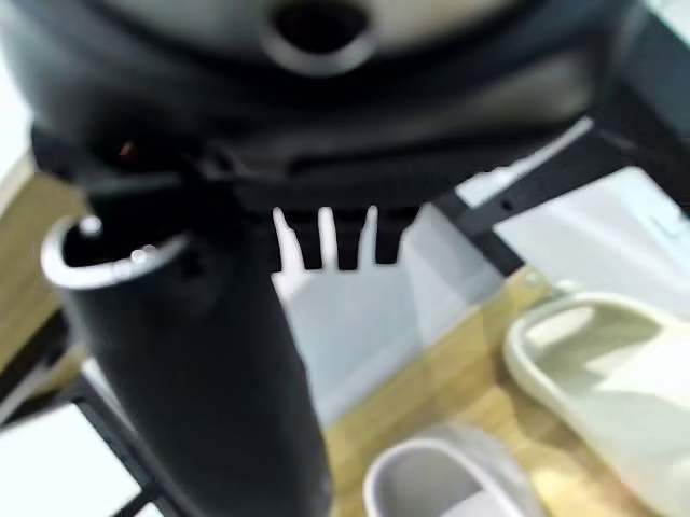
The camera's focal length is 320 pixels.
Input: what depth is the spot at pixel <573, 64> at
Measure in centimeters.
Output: around 4.2 cm
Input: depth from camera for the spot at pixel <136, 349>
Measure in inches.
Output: around 2.4 in
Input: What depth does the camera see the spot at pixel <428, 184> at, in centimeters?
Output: around 6.5 cm
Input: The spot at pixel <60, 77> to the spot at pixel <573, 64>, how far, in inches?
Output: around 2.7 in
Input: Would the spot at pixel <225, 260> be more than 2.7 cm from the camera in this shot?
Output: yes
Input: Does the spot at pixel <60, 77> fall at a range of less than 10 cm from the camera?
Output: yes
